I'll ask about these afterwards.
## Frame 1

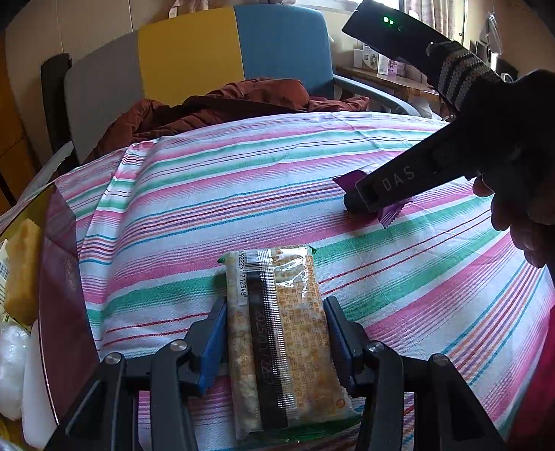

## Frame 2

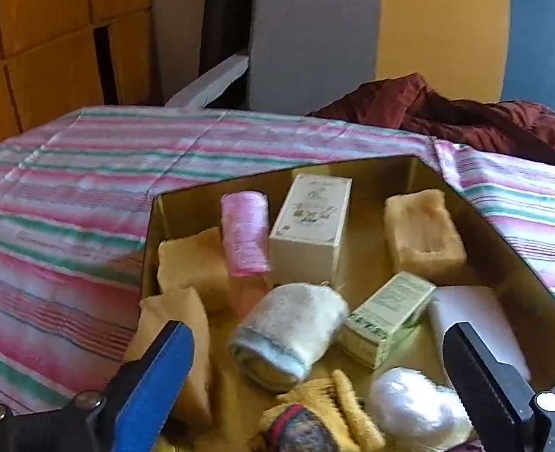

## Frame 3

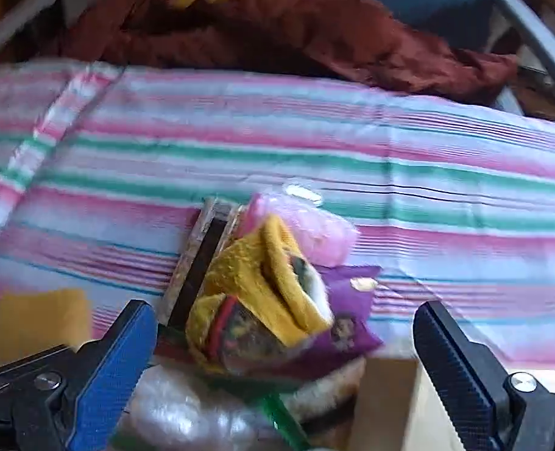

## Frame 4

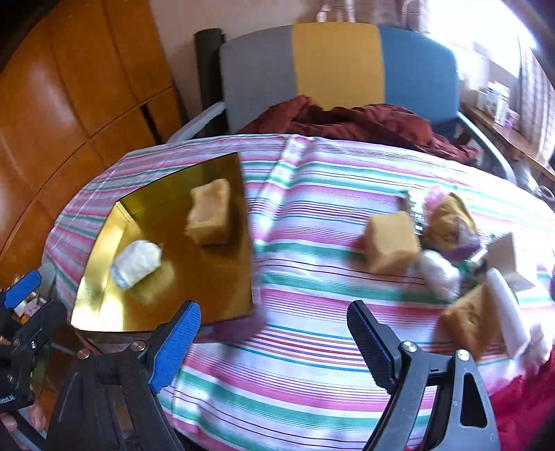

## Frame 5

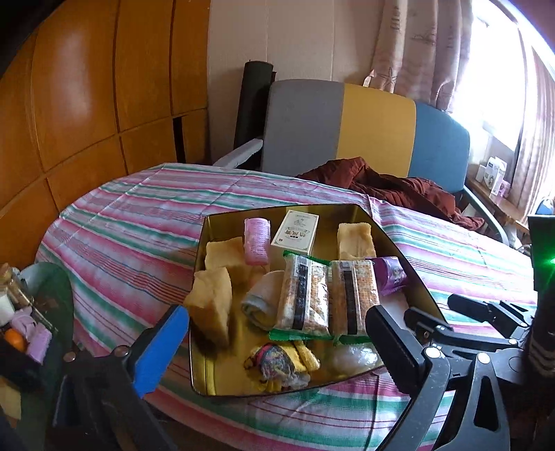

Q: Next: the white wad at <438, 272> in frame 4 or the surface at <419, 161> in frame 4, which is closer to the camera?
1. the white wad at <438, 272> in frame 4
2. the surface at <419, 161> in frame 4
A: 1
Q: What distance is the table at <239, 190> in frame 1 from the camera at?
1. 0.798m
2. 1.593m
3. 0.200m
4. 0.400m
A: 3
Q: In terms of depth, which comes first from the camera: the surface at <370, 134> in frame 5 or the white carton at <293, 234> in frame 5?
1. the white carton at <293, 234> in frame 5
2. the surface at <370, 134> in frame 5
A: 1
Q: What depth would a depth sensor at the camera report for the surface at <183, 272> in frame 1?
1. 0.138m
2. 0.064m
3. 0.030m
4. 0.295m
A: 1
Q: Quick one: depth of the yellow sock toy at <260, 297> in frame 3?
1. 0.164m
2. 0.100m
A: 1
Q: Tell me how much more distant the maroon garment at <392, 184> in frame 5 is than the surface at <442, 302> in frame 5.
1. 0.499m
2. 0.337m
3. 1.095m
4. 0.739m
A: 2
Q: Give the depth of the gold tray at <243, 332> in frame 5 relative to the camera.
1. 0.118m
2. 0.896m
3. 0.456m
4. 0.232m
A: 4
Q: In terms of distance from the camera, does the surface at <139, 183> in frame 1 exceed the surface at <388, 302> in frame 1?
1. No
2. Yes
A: 2
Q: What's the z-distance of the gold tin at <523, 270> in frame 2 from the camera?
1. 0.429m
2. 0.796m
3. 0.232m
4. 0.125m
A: 3
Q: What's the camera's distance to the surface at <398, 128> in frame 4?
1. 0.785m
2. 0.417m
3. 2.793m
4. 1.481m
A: 2
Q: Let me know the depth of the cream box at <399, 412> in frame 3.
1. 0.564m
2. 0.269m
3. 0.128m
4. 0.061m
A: 3
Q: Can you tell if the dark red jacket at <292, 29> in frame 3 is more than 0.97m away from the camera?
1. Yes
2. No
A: 2
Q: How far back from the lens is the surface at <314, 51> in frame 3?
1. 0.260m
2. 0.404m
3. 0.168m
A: 2
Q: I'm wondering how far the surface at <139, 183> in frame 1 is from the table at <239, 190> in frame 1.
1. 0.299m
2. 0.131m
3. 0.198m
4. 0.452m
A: 2
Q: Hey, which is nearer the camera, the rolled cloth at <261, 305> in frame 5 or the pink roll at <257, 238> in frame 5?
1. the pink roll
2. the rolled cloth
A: 2
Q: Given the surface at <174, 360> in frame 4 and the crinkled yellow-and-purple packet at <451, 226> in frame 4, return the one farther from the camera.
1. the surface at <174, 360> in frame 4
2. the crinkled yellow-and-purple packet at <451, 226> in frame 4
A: 2
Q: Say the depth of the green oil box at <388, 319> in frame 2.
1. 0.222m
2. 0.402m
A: 1
